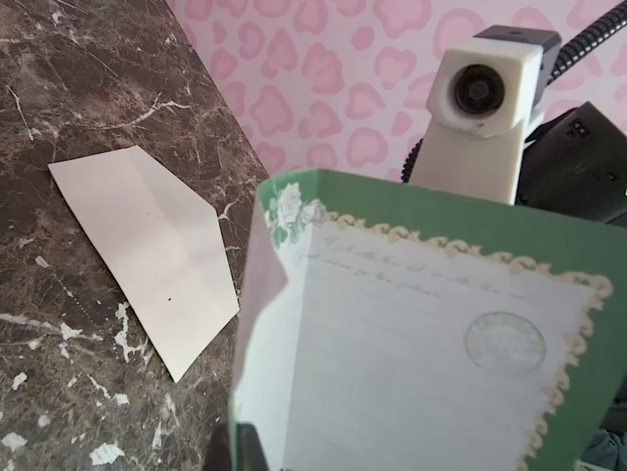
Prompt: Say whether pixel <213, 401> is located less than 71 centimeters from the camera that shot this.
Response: Yes

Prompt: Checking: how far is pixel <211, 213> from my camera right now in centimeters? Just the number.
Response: 49.8

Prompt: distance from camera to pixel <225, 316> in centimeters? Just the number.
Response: 43.8

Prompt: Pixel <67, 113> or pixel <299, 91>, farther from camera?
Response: pixel <299, 91>

